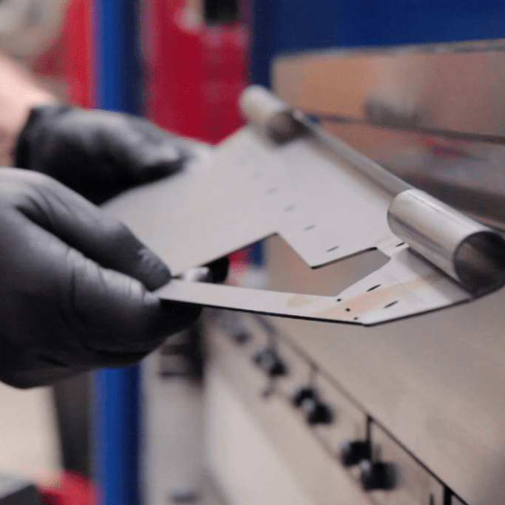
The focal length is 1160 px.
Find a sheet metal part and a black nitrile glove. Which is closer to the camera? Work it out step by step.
Sheet metal part: at (309, 223), depth ≈ 55.8 cm
Black nitrile glove: at (97, 150), depth ≈ 86.9 cm
Depths: 55.8 < 86.9
Closer to the camera: sheet metal part
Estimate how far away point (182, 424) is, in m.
1.075
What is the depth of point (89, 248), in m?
0.587
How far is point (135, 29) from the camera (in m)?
1.110
